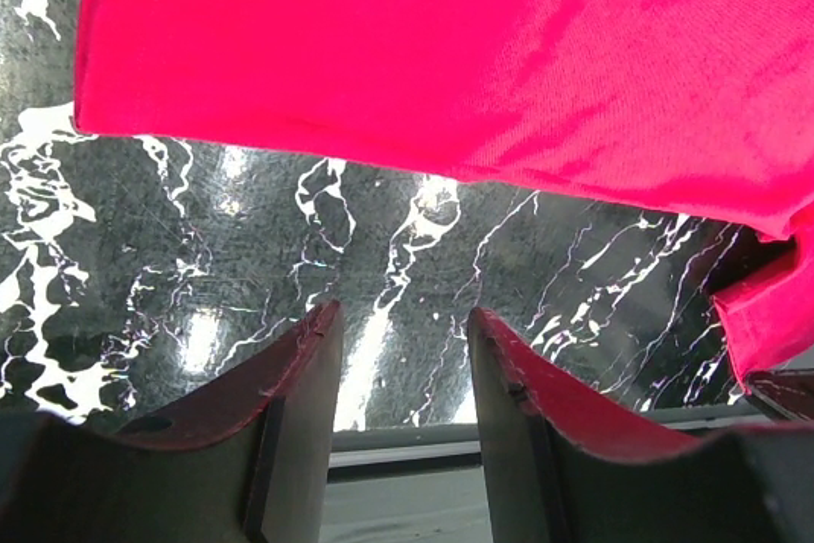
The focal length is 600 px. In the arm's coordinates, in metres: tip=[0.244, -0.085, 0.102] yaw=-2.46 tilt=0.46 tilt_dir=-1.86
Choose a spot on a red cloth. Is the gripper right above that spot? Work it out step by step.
Red cloth: pixel (665, 40)
Where the gripper would land: (312, 157)
Offset right in the picture ≈ 0.151 m
Offset up in the picture ≈ 0.031 m
Picture right, in the arm's axes = (cos(yaw), sin(yaw)) = (cos(-2.46), sin(-2.46)) = (-0.777, -0.630)
Picture up, in the arm's axes = (-sin(yaw), cos(yaw)) = (0.630, -0.777)
Move = offset right * picture right + offset up * picture up = 0.151 * (-0.777, -0.630) + 0.031 * (0.630, -0.777) = (-0.098, -0.119) m
Goal = tip + move = (0.244, -0.085) + (-0.098, -0.119) = (0.146, -0.204) m
Distance to move = sqrt((-0.098)^2 + (-0.119)^2) = 0.154 m
Lined up (within 0.02 m)? 0.154 >= 0.02, so no
